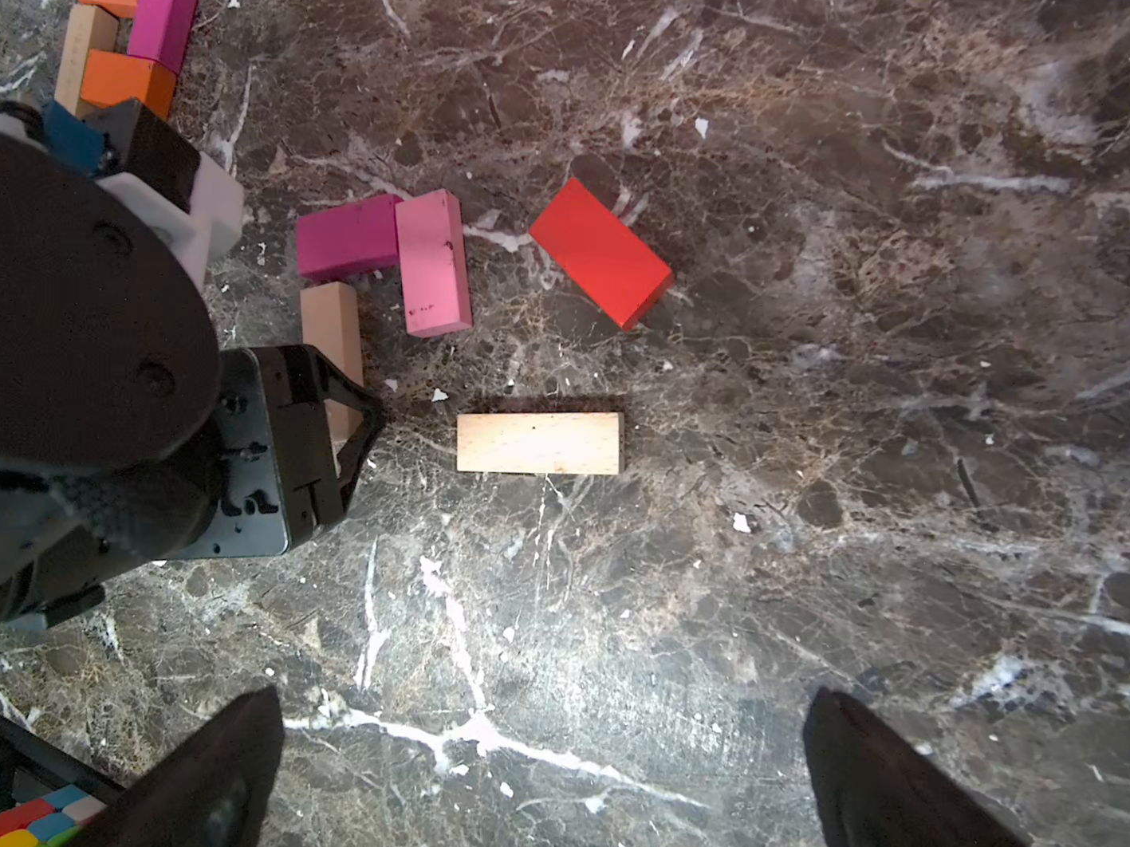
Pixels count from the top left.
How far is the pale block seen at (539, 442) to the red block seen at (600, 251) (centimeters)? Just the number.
8.1
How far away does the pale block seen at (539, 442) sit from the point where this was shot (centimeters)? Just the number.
23.6
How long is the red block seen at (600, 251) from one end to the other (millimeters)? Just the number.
62
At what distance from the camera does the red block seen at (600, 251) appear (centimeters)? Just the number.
22.9
